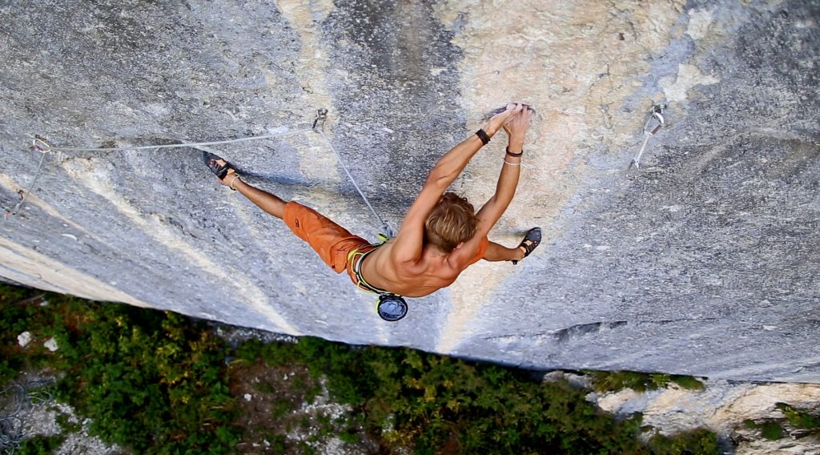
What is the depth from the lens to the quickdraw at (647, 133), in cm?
180.5
